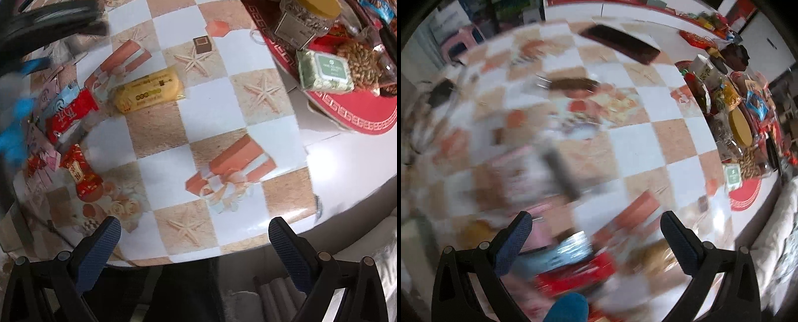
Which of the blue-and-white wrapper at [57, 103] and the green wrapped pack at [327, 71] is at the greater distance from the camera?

the green wrapped pack

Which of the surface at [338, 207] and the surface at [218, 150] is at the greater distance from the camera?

the surface at [338, 207]

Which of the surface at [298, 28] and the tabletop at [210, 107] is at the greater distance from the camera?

the surface at [298, 28]

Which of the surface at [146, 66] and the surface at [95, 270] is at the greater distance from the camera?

the surface at [146, 66]

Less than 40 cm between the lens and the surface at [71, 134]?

yes

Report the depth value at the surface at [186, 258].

19.9 cm

